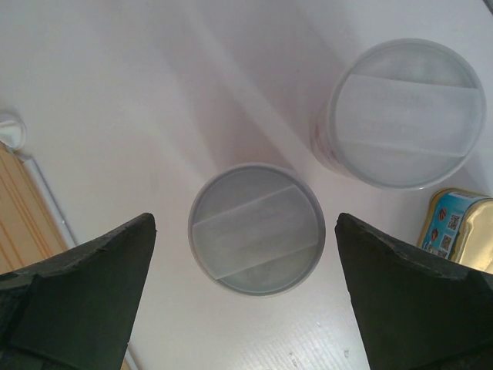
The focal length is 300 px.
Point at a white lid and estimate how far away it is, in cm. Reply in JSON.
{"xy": [408, 109], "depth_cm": 12.9}
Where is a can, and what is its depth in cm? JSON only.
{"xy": [457, 227], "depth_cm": 20.1}
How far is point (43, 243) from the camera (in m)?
0.261
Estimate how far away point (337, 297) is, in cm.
26.1
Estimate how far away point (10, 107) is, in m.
0.288
